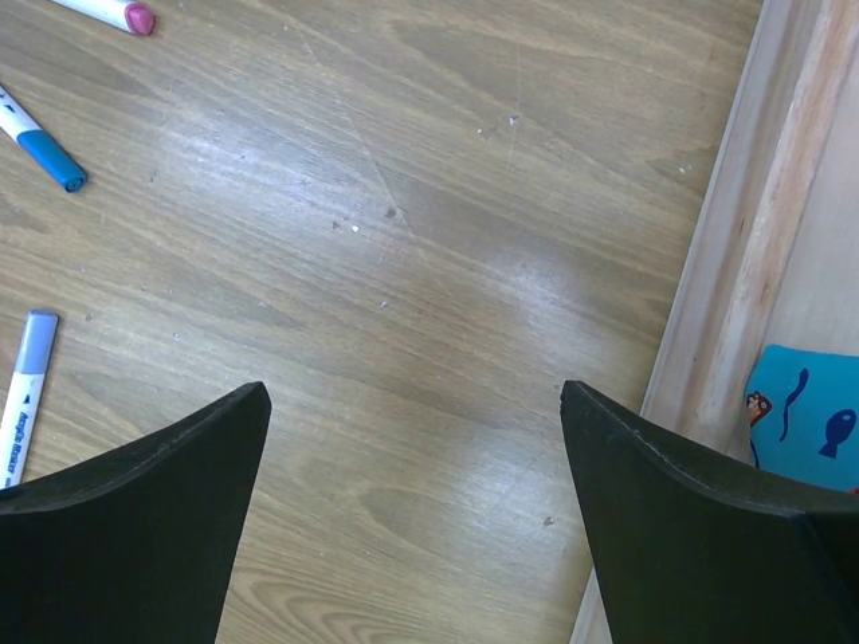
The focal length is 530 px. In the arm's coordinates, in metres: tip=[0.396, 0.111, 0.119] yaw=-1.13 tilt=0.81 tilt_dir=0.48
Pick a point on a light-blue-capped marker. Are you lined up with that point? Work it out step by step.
Light-blue-capped marker: at (24, 124)
Spot straight below the gripper: (430, 352)
Error right in the image ~ -0.188 m
Error up in the image ~ 0.111 m
Image right, in the arm's axes = (cos(yaw), sin(yaw)) = (cos(-1.13), sin(-1.13)) = (0.427, -0.904)
Image up, in the arm's axes = (-sin(yaw), cos(yaw)) = (0.904, 0.427)
Move = error right * image right + error up * image up = -0.188 * (0.427, -0.904) + 0.111 * (0.904, 0.427) = (0.020, 0.217) m
Goal = tip + move = (0.396, 0.111) + (0.020, 0.217) = (0.416, 0.328) m
Length of the move = sqrt(0.020**2 + 0.217**2) = 0.218 m
Lined up (within 0.02 m)? 0.218 >= 0.02, so no
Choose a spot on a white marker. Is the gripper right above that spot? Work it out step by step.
White marker: at (36, 341)
Spot straight below the gripper: (430, 352)
Error right in the image ~ -0.191 m
Error up in the image ~ 0.008 m
Image right, in the arm's axes = (cos(yaw), sin(yaw)) = (cos(-1.13), sin(-1.13)) = (0.427, -0.904)
Image up, in the arm's axes = (-sin(yaw), cos(yaw)) = (0.904, 0.427)
Move = error right * image right + error up * image up = -0.191 * (0.427, -0.904) + 0.008 * (0.904, 0.427) = (-0.074, 0.176) m
Goal = tip + move = (0.396, 0.111) + (-0.074, 0.176) = (0.322, 0.287) m
Length of the move = sqrt((-0.074)**2 + 0.176**2) = 0.191 m
Lined up (within 0.02 m)? 0.191 >= 0.02, so no
